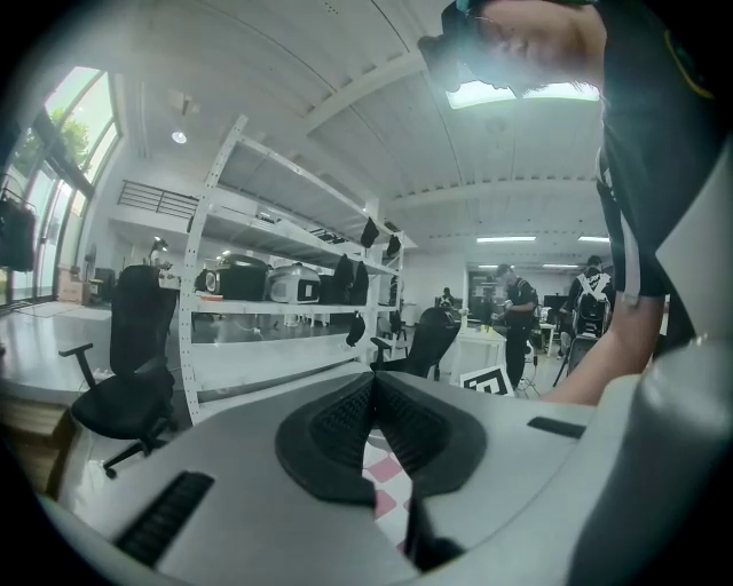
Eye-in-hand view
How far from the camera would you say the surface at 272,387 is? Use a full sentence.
The surface at 272,387 has a depth from the camera of 1.41 m.
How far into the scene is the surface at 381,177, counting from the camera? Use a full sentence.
The z-distance from the camera to the surface at 381,177 is 2.30 m.
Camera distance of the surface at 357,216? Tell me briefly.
The surface at 357,216 is at a depth of 1.50 m.
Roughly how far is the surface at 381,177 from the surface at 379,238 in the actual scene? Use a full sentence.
The Euclidean distance from the surface at 381,177 to the surface at 379,238 measures 1.09 m.
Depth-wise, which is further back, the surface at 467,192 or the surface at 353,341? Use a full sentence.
Measured from the camera, the farther of the surface at 467,192 and the surface at 353,341 is the surface at 467,192.
